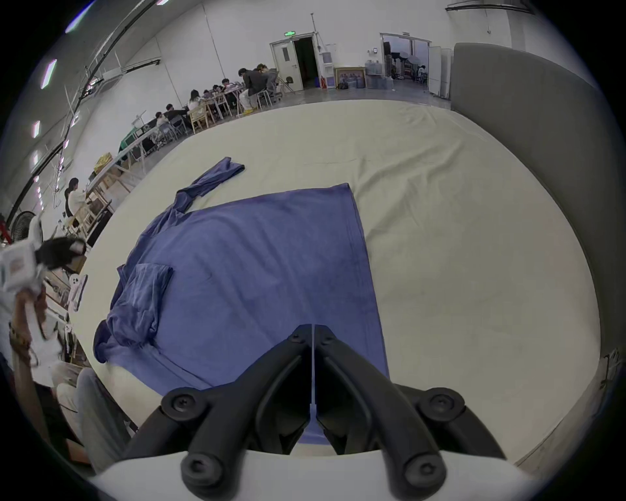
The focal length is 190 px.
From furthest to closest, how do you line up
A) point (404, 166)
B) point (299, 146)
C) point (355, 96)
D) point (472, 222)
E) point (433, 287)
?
point (355, 96), point (299, 146), point (404, 166), point (472, 222), point (433, 287)

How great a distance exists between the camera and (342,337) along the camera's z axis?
188 millimetres

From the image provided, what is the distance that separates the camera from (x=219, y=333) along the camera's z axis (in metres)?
0.206

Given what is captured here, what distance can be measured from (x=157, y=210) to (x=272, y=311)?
1.736ft

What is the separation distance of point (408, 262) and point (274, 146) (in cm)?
50.3

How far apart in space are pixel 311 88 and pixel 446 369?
296.32 inches

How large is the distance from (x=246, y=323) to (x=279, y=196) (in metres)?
0.235

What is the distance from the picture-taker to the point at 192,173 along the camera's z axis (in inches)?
20.95

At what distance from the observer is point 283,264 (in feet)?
0.825

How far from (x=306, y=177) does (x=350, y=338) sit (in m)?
0.314

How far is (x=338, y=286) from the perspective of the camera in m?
0.221

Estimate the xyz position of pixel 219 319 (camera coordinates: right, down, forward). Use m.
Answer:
(-0.125, 0.091, 0.217)

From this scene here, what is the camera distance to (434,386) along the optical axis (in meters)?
0.135

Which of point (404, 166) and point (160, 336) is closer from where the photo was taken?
point (160, 336)

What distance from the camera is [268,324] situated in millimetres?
206

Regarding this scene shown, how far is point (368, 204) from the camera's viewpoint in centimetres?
29.5

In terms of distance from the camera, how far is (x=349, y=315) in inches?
7.85

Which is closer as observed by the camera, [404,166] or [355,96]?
[404,166]

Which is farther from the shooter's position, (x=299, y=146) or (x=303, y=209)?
(x=299, y=146)

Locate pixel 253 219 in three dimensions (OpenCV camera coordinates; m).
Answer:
(-0.105, -0.056, 0.316)

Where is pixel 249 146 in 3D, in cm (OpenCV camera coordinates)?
(-22.2, -36.5, 56.0)

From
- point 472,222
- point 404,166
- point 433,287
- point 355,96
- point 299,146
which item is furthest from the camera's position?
point 355,96

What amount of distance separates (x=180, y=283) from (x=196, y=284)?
4.1 cm
